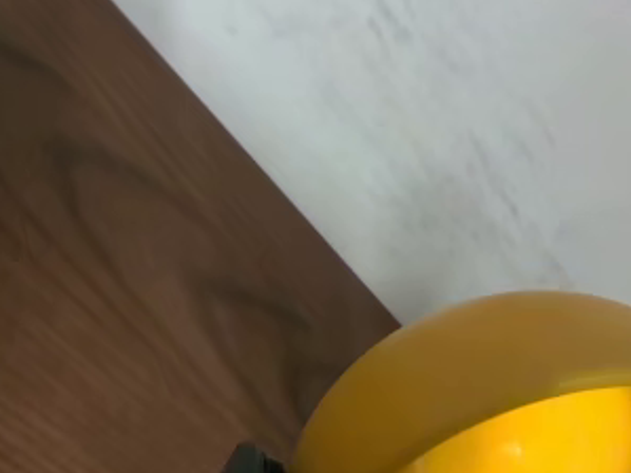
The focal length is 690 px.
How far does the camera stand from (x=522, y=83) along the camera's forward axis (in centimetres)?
35.7

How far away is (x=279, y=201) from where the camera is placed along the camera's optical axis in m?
0.47

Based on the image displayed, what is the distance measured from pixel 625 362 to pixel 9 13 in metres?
0.35

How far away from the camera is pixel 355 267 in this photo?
51.9 centimetres

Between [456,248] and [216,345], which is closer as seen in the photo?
[216,345]

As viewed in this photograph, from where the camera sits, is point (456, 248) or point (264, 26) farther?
point (456, 248)

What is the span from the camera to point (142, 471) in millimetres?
347

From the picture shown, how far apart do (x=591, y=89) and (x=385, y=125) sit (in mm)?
114

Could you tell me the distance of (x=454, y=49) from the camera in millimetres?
354

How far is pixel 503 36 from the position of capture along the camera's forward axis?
0.34 metres

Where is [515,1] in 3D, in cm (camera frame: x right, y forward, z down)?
(9.4, 32.5, -11.1)

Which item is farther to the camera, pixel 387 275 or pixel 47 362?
pixel 387 275

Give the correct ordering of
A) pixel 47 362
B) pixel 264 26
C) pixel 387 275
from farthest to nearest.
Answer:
pixel 387 275 > pixel 264 26 > pixel 47 362

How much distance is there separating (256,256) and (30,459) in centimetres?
18.8

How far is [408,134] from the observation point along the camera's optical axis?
405 millimetres

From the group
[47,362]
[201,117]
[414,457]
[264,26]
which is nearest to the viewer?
[414,457]

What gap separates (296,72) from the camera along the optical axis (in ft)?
1.29

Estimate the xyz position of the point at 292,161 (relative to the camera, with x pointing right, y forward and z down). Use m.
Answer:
(-0.016, 0.452, -0.049)

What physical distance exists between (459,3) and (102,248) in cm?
21.8

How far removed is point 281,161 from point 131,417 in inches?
7.55

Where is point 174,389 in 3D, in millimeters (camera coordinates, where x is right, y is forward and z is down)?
(-77, 372, 84)

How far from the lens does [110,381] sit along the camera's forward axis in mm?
343

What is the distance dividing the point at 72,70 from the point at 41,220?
0.09m
